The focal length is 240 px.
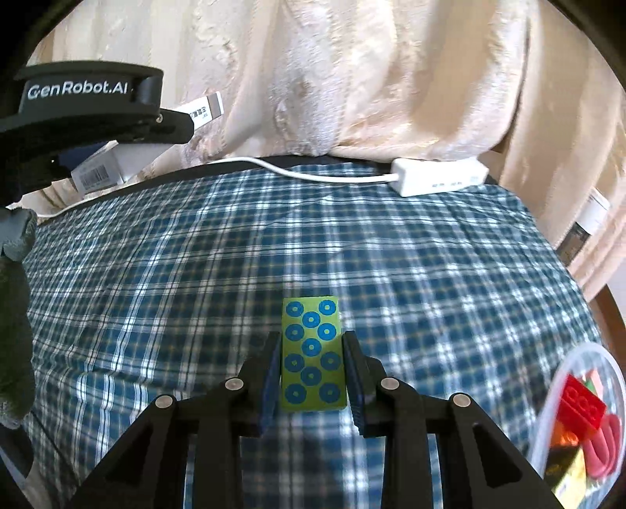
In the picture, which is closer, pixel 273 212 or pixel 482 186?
pixel 273 212

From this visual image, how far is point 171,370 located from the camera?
0.480 ft

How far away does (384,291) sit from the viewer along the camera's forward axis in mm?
193

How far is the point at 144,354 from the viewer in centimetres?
15.2

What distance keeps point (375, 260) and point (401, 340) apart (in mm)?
80

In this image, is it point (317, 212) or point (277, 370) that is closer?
point (277, 370)

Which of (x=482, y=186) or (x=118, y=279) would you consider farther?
(x=482, y=186)

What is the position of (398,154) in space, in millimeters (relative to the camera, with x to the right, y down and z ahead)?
(109, -157, 272)

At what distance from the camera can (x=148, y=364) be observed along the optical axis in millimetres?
147

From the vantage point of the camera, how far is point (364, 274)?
205 millimetres

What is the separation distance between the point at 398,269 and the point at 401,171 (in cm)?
14.0

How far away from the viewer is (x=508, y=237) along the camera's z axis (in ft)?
0.79

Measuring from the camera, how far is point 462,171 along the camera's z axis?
28.3 centimetres

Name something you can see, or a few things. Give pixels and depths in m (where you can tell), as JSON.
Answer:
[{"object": "medicine box", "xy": [98, 172]}, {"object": "plaid cloth", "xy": [430, 294], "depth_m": 0.190}, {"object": "clear plastic tub", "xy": [579, 415]}]

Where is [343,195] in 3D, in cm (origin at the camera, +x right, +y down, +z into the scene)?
(3.5, -9.9, 28.5)

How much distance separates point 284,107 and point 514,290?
0.34m

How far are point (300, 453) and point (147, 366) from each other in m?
0.13

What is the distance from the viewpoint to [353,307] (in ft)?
0.60
